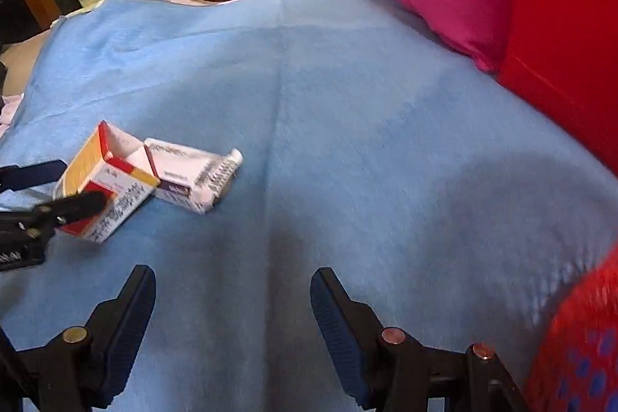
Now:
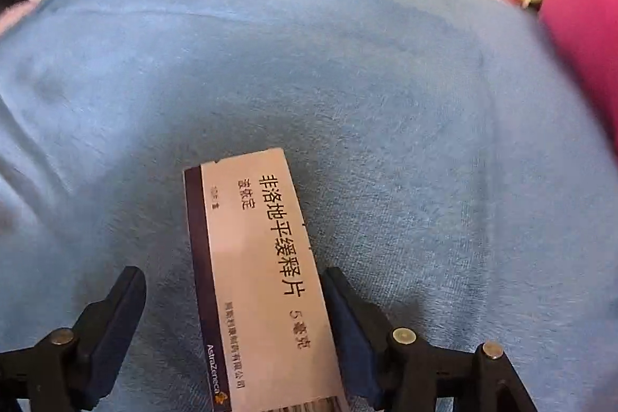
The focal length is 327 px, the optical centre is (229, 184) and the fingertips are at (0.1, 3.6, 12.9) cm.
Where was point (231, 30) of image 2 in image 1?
[141, 95]
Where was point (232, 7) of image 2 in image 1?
[137, 81]
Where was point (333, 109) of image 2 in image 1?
[216, 123]
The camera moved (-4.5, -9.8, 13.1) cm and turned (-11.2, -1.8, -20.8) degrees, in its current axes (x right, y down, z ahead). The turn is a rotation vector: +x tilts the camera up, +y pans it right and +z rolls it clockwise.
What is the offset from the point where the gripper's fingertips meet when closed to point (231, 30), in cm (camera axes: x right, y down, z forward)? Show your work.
Match in image 1: (141, 95)
Lens distortion: too large to triangulate
Depth by eye: about 23.0 cm
Right of the camera: about 0.2 cm
Down from the camera: about -11.8 cm
Offset = (right, down, depth) - fingertips = (0.2, -11.8, 23.0) - (0.1, 3.6, 12.9) = (0.1, -15.4, 10.1) cm
Between the fingers? no
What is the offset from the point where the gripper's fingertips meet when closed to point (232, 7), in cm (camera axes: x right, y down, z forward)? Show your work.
Match in image 1: (137, 81)
Lens distortion: too large to triangulate
Depth by eye: about 25.5 cm
Right of the camera: about 0.3 cm
Down from the camera: about -15.5 cm
Offset = (right, down, depth) - fingertips = (0.3, -15.5, 25.5) - (0.1, 3.6, 12.9) = (0.2, -19.1, 12.6) cm
Between the fingers? no
